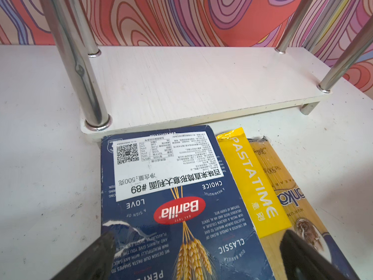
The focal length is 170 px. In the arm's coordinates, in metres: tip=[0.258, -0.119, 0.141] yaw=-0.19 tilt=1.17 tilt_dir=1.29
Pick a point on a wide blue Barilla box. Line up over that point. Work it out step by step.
Wide blue Barilla box: pixel (190, 220)
Going straight down, the gripper lands at: (182, 258)
Offset right in the picture ≈ 0.006 m
Offset up in the picture ≈ 0.029 m
Picture right, in the arm's axes = (cos(yaw), sin(yaw)) = (cos(-0.19), sin(-0.19)) = (0.982, -0.189)
Picture up, in the arm's axes = (-sin(yaw), cos(yaw)) = (0.189, 0.982)
Move = offset right · picture right + offset up · picture up = 0.006 · (0.982, -0.189) + 0.029 · (0.189, 0.982) = (0.011, 0.027) m
Target = tip + move = (0.258, -0.119) + (0.011, 0.027) = (0.269, -0.092) m
Length of the move = √(0.011² + 0.027²) = 0.029 m
Lined up before moving (within 0.02 m)? 0.029 ≥ 0.02, so no
